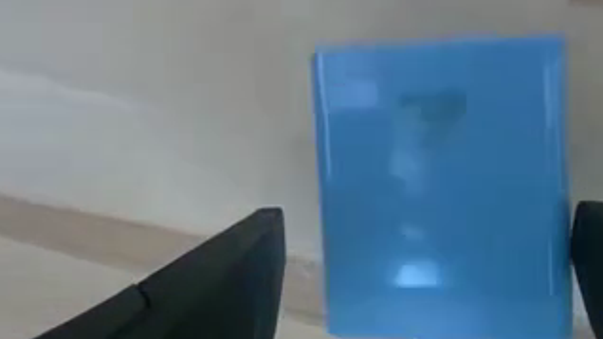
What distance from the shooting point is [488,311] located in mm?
100

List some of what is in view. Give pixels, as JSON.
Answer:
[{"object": "charger", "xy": [444, 190]}]

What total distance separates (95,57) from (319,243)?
72 mm

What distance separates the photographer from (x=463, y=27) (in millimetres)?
128

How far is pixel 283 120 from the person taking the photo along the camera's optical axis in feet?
0.476

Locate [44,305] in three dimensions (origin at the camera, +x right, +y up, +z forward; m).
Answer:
(-0.068, -0.036, 0.178)

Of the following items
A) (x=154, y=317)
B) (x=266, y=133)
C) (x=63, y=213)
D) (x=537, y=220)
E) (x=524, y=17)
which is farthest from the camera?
(x=63, y=213)

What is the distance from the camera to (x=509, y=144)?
94 mm

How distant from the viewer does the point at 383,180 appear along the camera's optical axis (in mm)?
100

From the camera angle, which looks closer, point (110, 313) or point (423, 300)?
point (110, 313)

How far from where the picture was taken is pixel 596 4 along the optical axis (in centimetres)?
11.8

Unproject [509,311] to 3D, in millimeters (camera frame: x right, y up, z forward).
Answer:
(34, -23, 100)

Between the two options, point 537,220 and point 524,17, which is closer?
point 537,220

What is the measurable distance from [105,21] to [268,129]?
0.161ft

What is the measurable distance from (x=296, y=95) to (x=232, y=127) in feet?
0.060

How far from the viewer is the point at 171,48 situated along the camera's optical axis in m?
0.151

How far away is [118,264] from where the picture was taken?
16.8 centimetres
